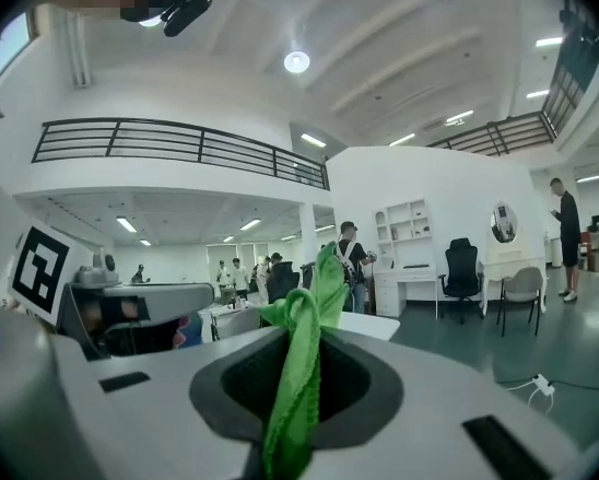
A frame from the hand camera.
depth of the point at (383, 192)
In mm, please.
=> 2844 mm.
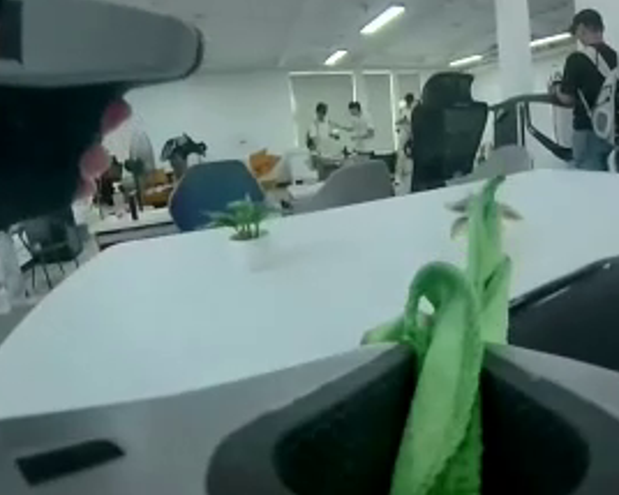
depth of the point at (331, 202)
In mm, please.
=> 1335 mm.
